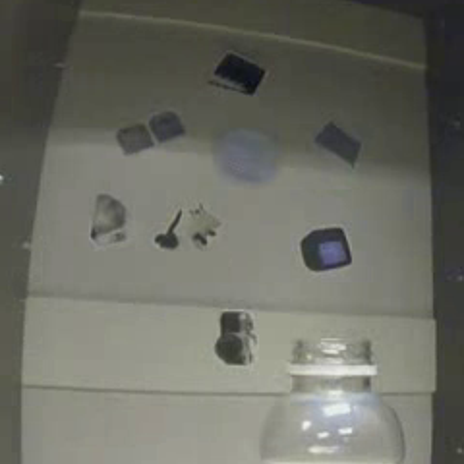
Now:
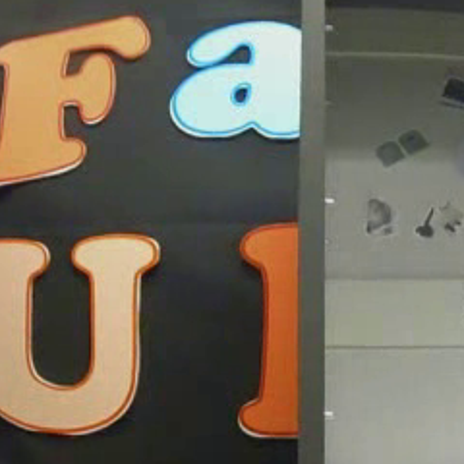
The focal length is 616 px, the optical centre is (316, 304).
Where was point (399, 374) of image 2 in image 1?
[116, 426]
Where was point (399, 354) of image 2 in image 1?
[121, 397]
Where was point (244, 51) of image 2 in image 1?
out of view
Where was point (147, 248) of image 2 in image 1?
out of view
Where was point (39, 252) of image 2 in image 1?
out of view
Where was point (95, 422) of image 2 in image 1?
out of view
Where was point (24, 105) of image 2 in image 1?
out of view
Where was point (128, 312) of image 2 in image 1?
out of view
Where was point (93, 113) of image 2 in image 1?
out of view
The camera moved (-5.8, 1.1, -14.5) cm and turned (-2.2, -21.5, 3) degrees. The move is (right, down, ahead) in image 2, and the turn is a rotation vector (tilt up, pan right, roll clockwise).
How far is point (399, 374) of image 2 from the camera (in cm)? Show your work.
Same point in image 1: (116, 426)
Lens distortion: too large to triangulate
Estimated depth ≈ 62.8 cm
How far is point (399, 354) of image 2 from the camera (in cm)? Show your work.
Same point in image 1: (121, 397)
Lens distortion: too large to triangulate
Estimated depth ≈ 62.9 cm
